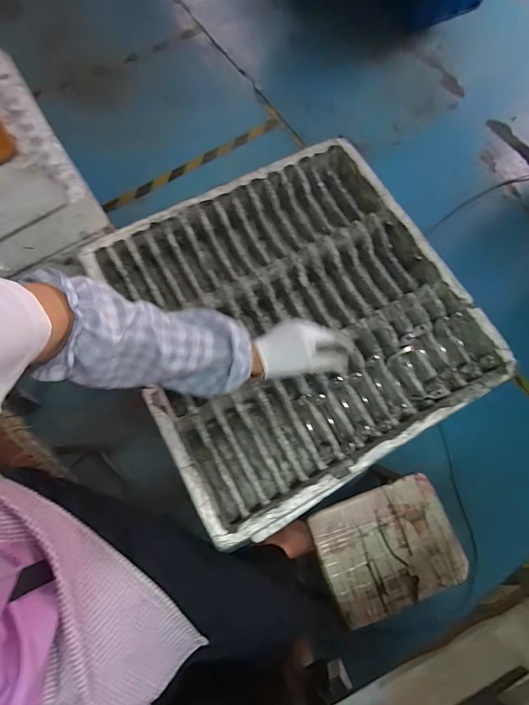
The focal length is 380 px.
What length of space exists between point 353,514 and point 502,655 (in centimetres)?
42.2

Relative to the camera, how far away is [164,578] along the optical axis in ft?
1.740

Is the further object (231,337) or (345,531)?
(345,531)

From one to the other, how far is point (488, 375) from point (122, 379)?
55.4 centimetres

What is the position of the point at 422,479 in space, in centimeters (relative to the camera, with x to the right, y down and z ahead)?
(34.1, 27.5, 80.8)

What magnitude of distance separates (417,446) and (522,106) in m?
1.685

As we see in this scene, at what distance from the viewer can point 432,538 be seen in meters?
0.766

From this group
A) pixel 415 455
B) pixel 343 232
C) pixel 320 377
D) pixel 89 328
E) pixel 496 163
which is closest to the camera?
pixel 89 328

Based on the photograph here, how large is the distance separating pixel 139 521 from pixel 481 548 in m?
1.036

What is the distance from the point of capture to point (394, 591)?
0.732 m

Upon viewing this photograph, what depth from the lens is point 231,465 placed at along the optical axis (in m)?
0.616

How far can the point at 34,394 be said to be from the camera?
3.968 feet

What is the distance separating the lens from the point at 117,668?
0.434 m

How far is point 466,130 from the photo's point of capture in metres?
1.762

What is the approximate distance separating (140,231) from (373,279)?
17.01 inches

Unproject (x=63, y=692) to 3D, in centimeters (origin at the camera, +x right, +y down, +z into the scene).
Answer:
(-21.8, 37.0, 41.1)

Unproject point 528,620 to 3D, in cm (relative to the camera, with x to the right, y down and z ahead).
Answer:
(26.8, 27.2, 37.5)

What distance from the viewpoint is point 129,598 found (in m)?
0.449

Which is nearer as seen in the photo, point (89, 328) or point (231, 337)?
point (89, 328)

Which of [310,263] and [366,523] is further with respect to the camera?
[366,523]

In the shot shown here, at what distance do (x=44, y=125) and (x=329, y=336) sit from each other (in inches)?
22.98

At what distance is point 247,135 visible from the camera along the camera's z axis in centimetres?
164.7

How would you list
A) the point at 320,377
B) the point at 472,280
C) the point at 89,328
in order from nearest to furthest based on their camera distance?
the point at 89,328
the point at 320,377
the point at 472,280
